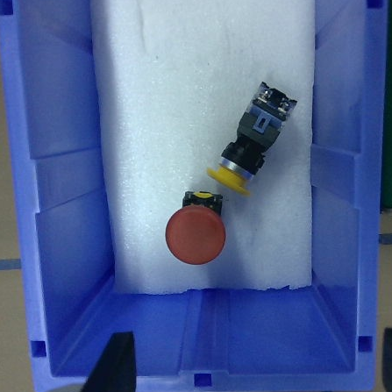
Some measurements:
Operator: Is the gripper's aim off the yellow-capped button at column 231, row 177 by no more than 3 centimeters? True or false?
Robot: False.
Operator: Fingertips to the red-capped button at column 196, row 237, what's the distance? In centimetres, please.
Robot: About 10.3 centimeters.
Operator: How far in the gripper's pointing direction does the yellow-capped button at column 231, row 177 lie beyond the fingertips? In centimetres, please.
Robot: About 13.7 centimeters.
